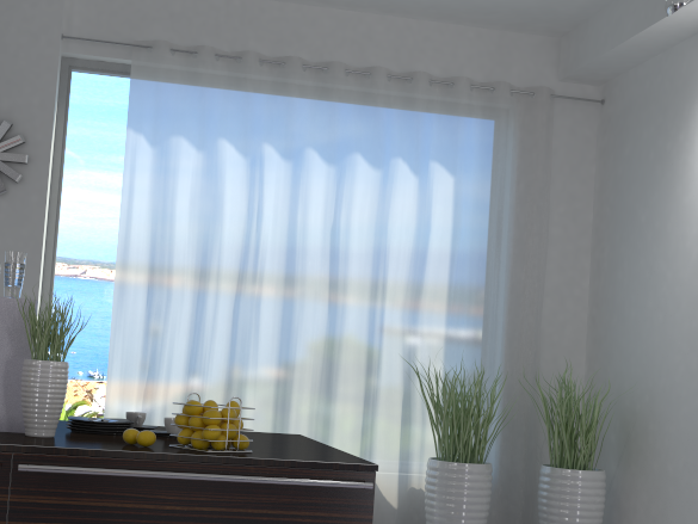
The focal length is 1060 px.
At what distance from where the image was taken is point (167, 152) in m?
6.60

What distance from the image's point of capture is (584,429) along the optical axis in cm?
641

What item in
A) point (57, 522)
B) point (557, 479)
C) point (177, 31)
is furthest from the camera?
point (177, 31)

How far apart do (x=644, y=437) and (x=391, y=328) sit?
1667 millimetres

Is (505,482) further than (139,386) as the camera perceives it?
Yes

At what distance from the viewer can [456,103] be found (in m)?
7.03

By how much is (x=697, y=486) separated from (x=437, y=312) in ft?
6.36

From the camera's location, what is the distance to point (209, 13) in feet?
22.3

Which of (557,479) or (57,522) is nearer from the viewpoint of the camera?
(57,522)

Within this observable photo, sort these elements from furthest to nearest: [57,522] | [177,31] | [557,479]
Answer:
1. [177,31]
2. [557,479]
3. [57,522]

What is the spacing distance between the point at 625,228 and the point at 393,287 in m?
1.51

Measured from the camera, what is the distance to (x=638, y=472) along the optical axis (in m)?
6.38

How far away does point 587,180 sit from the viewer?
732 cm

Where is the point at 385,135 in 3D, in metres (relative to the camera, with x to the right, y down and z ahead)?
(0.24, -0.82, 6.91)

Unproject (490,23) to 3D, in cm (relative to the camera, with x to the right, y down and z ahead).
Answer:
(94, -158, 713)

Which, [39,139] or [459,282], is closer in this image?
[39,139]

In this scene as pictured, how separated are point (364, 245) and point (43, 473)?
4.00m

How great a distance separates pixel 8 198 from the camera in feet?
20.6

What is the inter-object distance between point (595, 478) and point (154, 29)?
3.88 metres

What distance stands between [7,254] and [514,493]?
4.34 m

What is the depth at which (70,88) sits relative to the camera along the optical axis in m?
6.69

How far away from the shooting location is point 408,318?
684cm

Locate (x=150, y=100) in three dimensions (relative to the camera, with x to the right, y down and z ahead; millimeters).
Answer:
(-1236, -1005, 6580)
